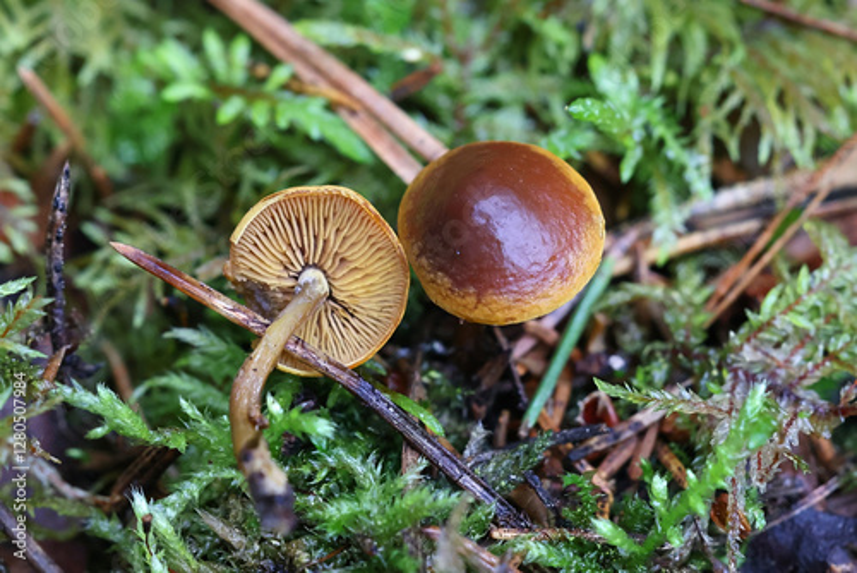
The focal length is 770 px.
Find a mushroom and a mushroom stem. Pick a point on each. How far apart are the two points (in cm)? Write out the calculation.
Mushroom: pixel (312, 302), depth ≈ 8.2 cm
Mushroom stem: pixel (251, 405), depth ≈ 7.3 cm
Difference across the image ≈ 1.1 cm
Depth difference = 8.2 - 7.3 = 0.9 cm
Distance = sqrt(difference across the image^2 + depth difference^2) = sqrt(1.1^2 + 0.9^2) = 1.4 cm
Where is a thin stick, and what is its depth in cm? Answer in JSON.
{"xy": [338, 376], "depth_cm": 7.8}
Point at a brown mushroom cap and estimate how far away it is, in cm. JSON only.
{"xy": [501, 232], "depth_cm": 7.6}
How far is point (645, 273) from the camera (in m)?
0.103
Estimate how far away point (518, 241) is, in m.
0.076
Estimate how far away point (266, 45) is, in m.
0.112
